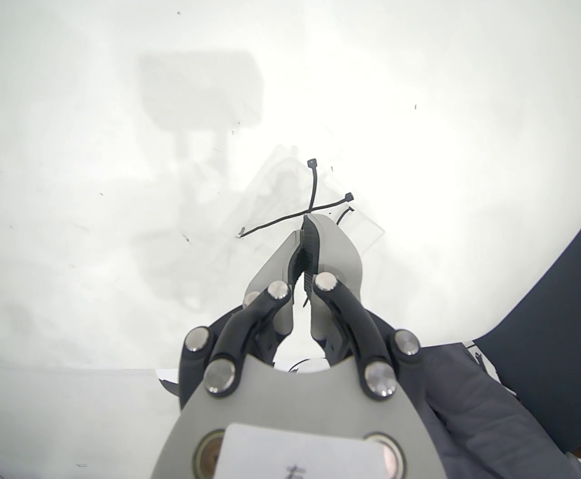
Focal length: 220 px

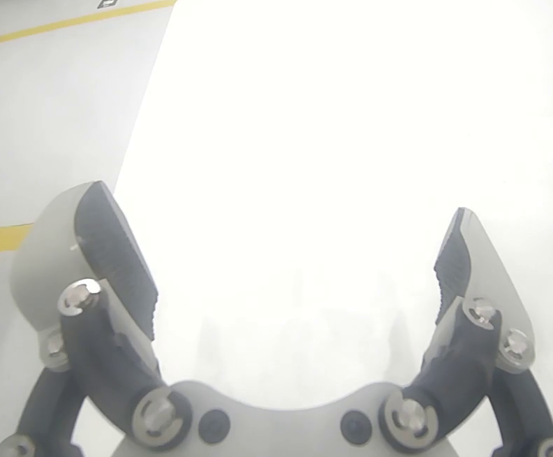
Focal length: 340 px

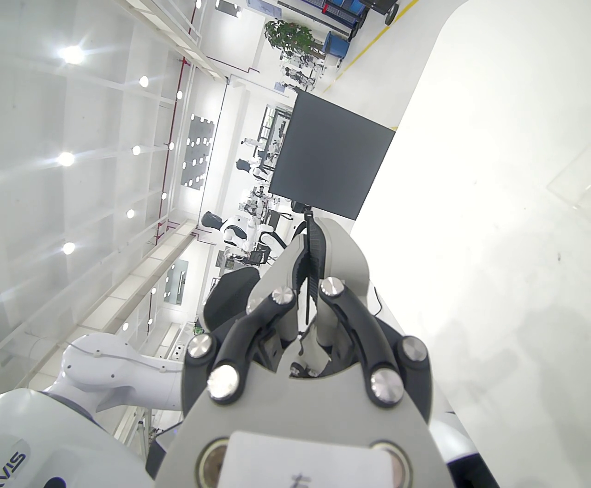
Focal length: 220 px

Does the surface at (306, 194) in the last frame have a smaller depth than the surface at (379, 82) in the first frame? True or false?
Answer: false
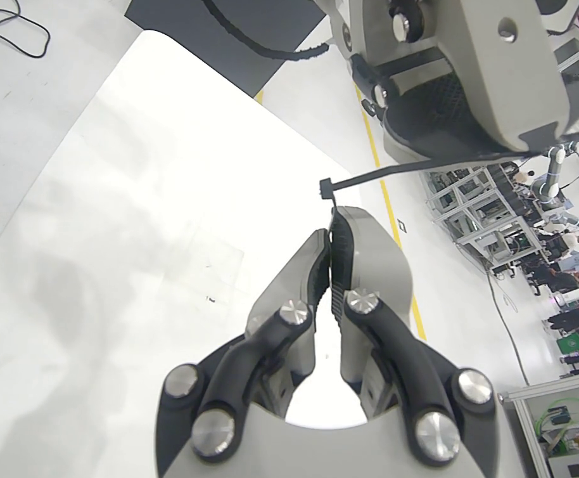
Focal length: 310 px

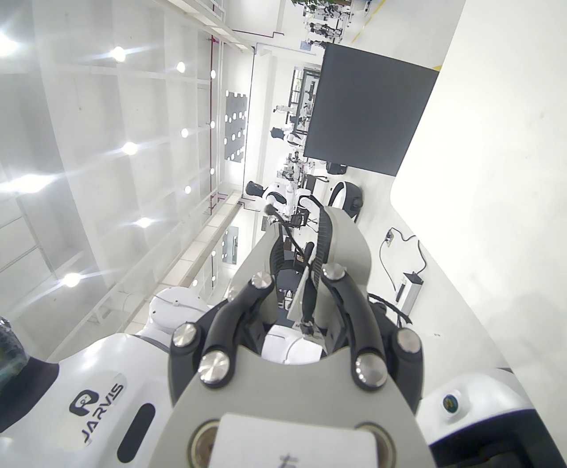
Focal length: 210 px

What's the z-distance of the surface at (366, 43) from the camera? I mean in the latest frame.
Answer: about 381.5 centimeters
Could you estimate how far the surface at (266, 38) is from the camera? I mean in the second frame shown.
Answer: about 36.4 centimeters
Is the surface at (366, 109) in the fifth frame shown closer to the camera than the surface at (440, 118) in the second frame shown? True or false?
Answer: false
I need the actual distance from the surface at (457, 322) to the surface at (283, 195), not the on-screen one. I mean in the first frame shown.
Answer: about 38.5 centimeters
